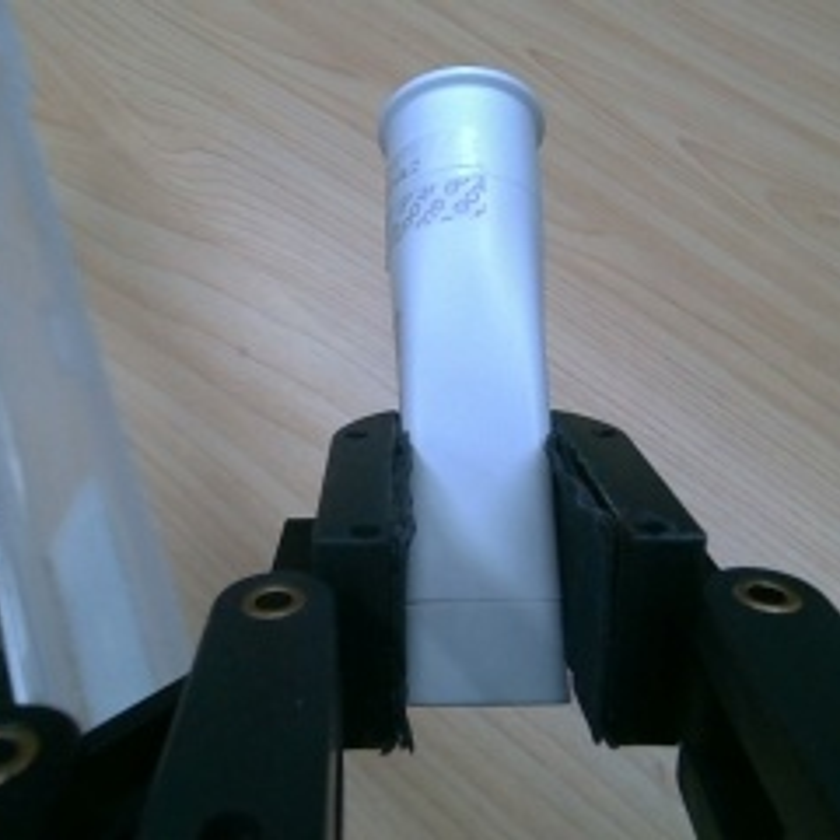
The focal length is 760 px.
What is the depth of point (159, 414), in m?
0.23
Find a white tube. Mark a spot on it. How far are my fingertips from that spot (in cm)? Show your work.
Where the fingertips would meet: at (468, 464), depth ≈ 11.2 cm
White tube: at (495, 519), depth ≈ 8.8 cm
Ahead = object depth - fingertip depth = 8.8 - 11.2 = -2.4 cm
Right of the fingertips ≈ 0.1 cm
Down from the fingertips ≈ 0.5 cm
Total distance = √(ahead² + right² + down²) = √((-2.4)² + 0.1² + 0.5²) = 2.5 cm
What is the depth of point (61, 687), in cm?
19.0
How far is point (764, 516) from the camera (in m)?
0.22
